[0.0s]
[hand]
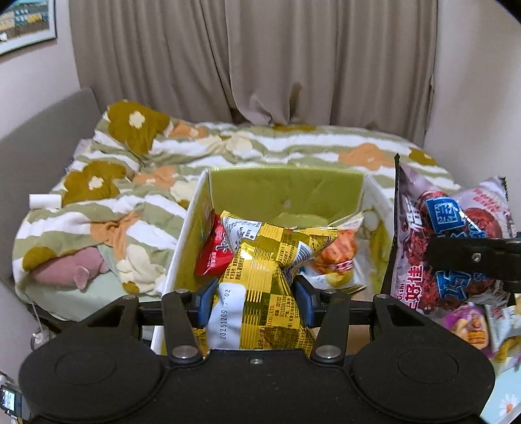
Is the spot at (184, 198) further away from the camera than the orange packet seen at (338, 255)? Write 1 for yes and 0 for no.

1

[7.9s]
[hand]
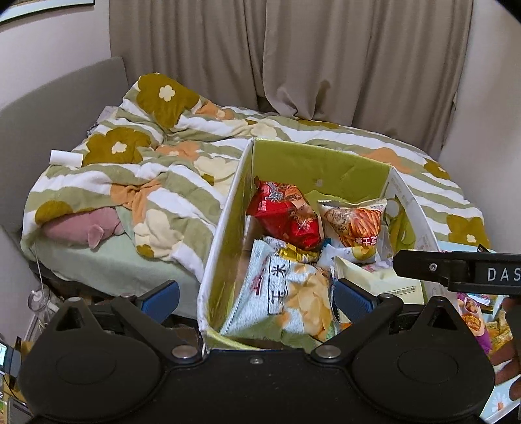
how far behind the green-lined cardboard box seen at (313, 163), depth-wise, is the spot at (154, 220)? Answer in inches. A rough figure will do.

9 inches, approximately.

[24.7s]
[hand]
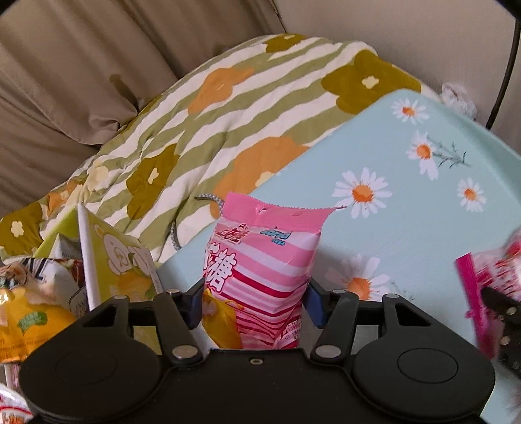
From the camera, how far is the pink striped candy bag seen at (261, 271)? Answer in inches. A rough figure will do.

It's roughly 4 inches from the lens.

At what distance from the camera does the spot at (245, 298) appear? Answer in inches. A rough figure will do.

5 inches from the camera.

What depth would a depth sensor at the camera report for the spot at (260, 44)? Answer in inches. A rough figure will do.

33 inches from the camera.

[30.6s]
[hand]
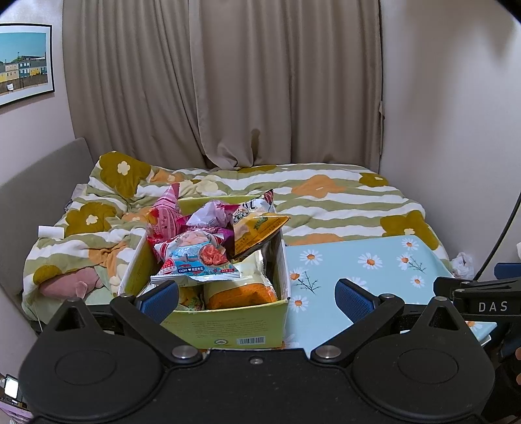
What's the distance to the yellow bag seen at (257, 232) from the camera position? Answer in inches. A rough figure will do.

Estimated at 16 inches.

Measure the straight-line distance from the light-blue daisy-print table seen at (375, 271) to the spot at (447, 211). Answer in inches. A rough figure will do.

Estimated: 33 inches.

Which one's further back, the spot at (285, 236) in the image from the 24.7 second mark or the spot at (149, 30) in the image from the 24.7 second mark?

The spot at (149, 30) in the image from the 24.7 second mark is the farther one.

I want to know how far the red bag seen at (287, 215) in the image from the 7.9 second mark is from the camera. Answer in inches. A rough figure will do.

Around 12 inches.

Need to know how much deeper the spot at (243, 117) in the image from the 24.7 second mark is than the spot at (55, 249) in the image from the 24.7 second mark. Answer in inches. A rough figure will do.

Depth difference is 19 inches.

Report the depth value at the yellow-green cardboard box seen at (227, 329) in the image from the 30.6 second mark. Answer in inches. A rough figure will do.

Close to 12 inches.

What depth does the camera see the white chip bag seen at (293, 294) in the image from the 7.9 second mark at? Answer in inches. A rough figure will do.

Somewhere near 8 inches.

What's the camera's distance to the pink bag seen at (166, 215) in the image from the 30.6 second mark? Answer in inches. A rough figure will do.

Close to 16 inches.

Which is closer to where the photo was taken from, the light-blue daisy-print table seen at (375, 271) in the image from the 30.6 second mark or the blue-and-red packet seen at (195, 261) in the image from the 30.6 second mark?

The closer one is the blue-and-red packet.

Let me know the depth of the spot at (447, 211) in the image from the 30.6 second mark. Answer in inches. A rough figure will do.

The camera is 37 inches from the spot at (447, 211) in the image from the 30.6 second mark.

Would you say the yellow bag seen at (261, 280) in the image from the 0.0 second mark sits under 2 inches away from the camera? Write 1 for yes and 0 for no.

0

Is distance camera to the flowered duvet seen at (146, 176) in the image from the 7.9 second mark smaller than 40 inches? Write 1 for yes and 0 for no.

1

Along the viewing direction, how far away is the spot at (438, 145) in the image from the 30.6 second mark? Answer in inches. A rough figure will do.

The depth is 37 inches.

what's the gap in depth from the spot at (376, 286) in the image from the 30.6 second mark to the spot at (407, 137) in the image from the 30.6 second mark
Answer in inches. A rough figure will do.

Roughly 28 inches.

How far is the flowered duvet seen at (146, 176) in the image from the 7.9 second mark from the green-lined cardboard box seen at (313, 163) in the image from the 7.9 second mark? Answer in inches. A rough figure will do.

Looks like 22 inches.

